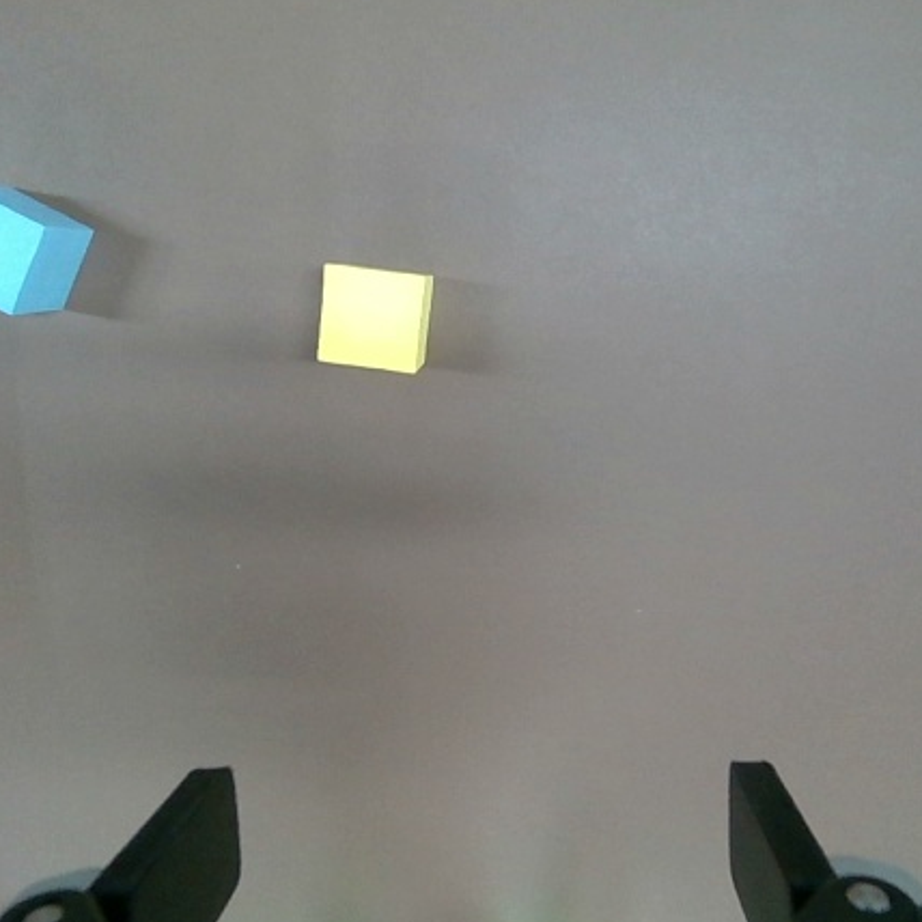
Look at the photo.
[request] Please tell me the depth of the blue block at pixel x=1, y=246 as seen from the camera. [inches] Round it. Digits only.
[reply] 20
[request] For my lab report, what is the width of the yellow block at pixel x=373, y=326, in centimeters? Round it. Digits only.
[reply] 7
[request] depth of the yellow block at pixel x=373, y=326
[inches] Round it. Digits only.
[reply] 20
